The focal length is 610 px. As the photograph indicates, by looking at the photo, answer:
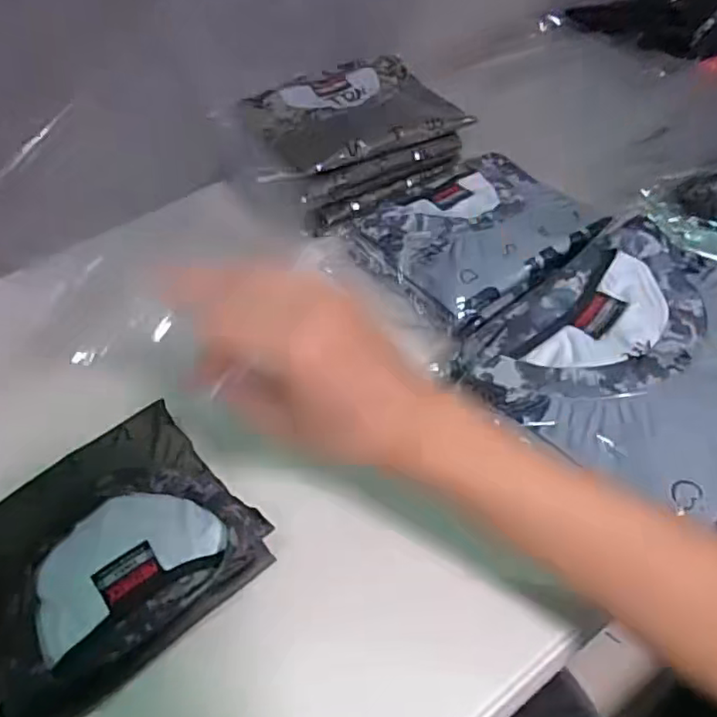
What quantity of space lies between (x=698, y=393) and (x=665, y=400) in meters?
0.022

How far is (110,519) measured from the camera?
0.417 meters

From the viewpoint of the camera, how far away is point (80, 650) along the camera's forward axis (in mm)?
366

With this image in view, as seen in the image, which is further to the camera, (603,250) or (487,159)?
(487,159)

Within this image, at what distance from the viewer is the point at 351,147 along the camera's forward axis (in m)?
0.586

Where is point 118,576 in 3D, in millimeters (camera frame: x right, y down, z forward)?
(-152, 139, 388)

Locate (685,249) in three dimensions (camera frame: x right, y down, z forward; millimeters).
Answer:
(268, -89, 499)

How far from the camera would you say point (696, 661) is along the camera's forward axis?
11.42 inches

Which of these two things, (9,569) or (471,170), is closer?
(9,569)

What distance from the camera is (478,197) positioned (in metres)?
0.604

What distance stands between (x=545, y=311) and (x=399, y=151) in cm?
24.1

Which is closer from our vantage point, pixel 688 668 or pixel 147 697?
pixel 688 668

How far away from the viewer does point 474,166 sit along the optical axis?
2.123 ft

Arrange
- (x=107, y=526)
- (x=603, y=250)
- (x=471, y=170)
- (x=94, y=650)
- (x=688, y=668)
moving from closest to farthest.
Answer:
(x=688, y=668), (x=94, y=650), (x=107, y=526), (x=603, y=250), (x=471, y=170)

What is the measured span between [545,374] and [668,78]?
54.3 centimetres

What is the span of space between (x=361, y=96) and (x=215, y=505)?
1.517ft

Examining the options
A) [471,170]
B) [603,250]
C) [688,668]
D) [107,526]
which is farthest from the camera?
[471,170]

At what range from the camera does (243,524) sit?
15.94 inches

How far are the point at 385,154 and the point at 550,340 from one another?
266mm

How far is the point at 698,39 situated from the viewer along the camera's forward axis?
0.918 meters

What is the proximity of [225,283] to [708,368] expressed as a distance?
0.332m

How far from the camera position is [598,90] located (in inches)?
30.71

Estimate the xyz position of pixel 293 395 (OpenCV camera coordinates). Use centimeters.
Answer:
(-3.0, 1.7, 28.8)
